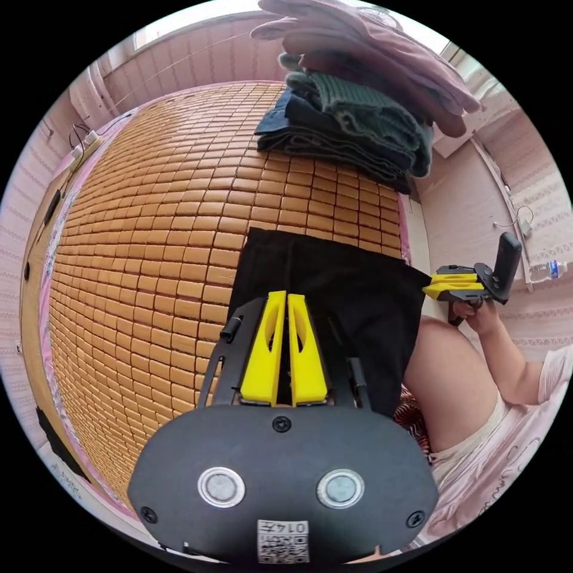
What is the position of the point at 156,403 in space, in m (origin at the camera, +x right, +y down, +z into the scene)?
(-0.217, 0.184, 0.188)

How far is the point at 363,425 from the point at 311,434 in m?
0.019

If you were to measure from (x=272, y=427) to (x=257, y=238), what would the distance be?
21.6 centimetres

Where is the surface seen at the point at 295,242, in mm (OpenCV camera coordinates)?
(11, -68, 221)

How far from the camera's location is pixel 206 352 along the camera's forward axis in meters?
0.204

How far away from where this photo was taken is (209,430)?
0.041 m

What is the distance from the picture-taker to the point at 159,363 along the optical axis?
19.6 centimetres

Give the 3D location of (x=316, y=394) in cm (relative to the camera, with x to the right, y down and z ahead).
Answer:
(1.2, 4.2, 6.1)

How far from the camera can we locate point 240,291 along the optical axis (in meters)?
0.216

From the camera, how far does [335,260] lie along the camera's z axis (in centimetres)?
22.9

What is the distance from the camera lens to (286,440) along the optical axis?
4.1cm

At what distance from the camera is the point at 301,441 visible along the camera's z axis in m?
0.041

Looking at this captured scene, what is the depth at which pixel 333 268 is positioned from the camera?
230 millimetres

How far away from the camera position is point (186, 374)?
201 millimetres
